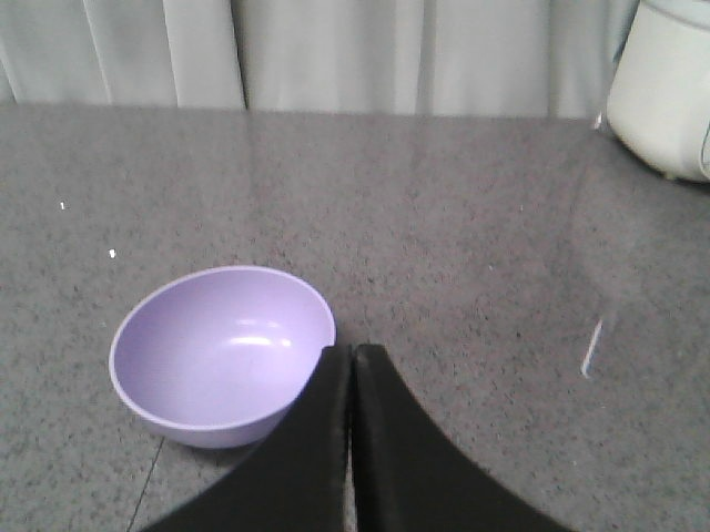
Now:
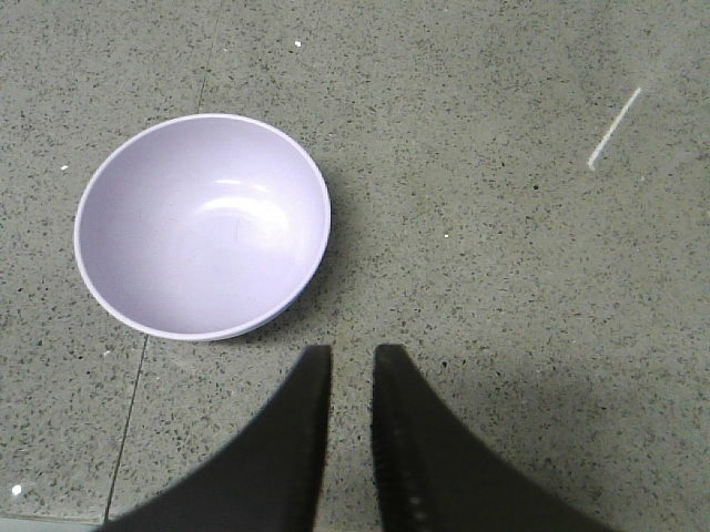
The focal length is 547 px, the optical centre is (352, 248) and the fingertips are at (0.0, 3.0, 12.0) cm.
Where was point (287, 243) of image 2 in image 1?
[296, 368]
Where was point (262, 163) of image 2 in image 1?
[279, 304]
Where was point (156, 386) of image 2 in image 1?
[158, 506]
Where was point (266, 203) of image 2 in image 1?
[281, 337]
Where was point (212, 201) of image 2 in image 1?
[234, 337]
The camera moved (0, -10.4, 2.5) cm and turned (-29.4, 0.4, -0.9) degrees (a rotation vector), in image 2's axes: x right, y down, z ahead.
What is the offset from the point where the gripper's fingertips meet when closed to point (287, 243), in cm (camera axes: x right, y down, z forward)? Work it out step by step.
In image 1: (296, 368)
Lens distortion: small
Corrected for the turn = (296, 368) rotated by (29.4, -0.4, 0.9) degrees = (291, 80)
Shift in y = 80 - 243 = -163 px
Pixels from centre = 80 - 248 = -168 px
Depth = (focal length × move down - pixels from centre × move ahead) / shift = (547 × (-10.4) - (-168) × 2.5) / (-163) = (-5688.8 - (-420)) / (-163) = -5268.8 / (-163) = 32.3 cm
Right of the camera = (x - centre x) × depth / focal length = (287 - 352) × 32.3 / 547 = -3.8 cm
Down from the camera = (y - centre y) × depth / focal length = (243 - 248) × 32.3 / 547 = -0.3 cm
From the fingertips = (right, down, depth) - fingertips = (-3.8, -0.3, 32.3) - (0.0, 3.0, 12.0) = (-3.8, -3.3, 20.3) cm
Is that point where the fingertips would close? no
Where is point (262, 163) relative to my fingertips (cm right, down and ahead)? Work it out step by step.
In image 1: (279, 304)
Lens distortion: small
Corrected for the turn = (279, 304) rotated by (29.4, -0.4, 0.9) degrees = (270, 8)
Shift in y = 8 - 163 = -155 px
Pixels from centre = 8 - 248 = -240 px
Depth = (focal length × move down - pixels from centre × move ahead) / shift = (547 × (-10.4) - (-240) × 2.5) / (-155) = (-5688.8 - (-600)) / (-155) = -5088.8 / (-155) = 32.8 cm
Right of the camera = (x - centre x) × depth / focal length = (262 - 352) × 32.8 / 547 = -5.4 cm
Down from the camera = (y - centre y) × depth / focal length = (163 - 248) × 32.8 / 547 = -5.1 cm
From the fingertips = (right, down, depth) - fingertips = (-5.4, -5.1, 32.8) - (0.0, 3.0, 12.0) = (-5.4, -8.1, 20.8) cm
Is that point where the fingertips would close? no
